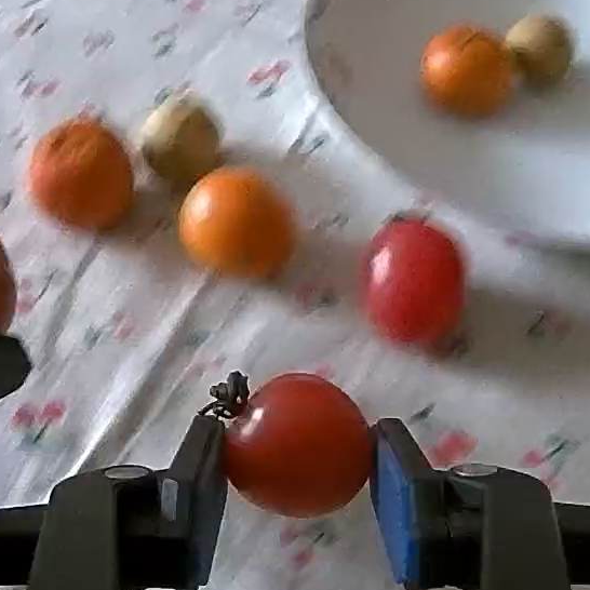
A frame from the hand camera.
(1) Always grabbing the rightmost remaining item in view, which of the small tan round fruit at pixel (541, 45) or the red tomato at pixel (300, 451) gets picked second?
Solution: the red tomato
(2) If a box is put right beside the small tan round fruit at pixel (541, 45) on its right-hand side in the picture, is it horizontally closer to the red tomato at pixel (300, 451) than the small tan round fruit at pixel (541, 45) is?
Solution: no
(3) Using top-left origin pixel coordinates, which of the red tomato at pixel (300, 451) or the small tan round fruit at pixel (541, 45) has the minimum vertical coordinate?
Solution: the small tan round fruit
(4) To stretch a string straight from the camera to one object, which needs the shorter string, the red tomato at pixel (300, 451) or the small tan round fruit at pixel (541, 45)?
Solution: the red tomato
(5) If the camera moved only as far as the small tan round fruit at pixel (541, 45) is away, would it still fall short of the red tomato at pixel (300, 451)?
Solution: no
